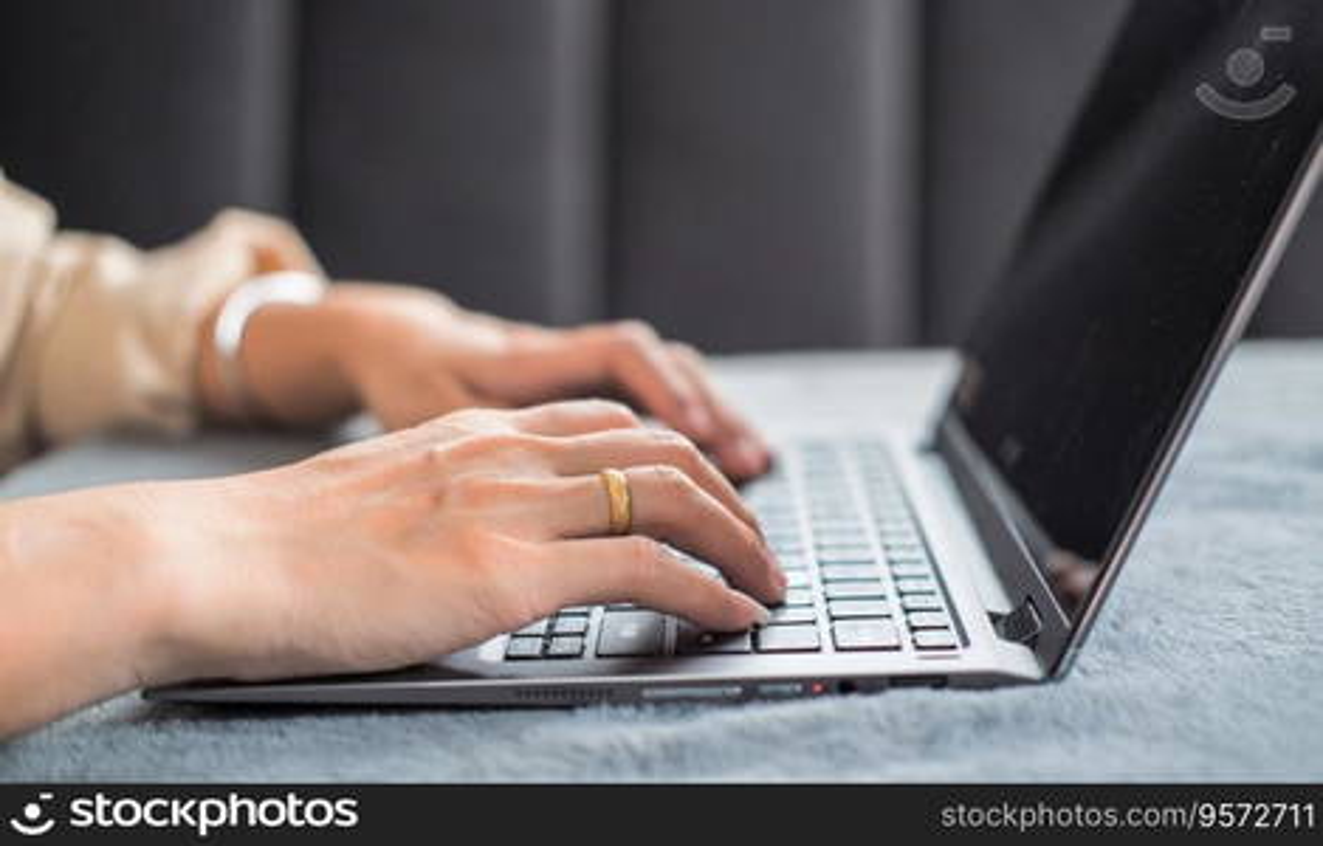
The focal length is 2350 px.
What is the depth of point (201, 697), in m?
0.507
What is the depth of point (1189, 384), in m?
0.499
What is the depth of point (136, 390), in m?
0.803
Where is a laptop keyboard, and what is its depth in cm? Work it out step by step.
Location: (822, 565)
Endpoints: (506, 655), (918, 537)
Span in the image = √((918 - 506)² + (655 - 537)²) = 429 px
Actual span ≈ 10.5 cm
Depth = focal length · actual span / span in the image = 2350 · 10.5 / 429 = 57.5 cm
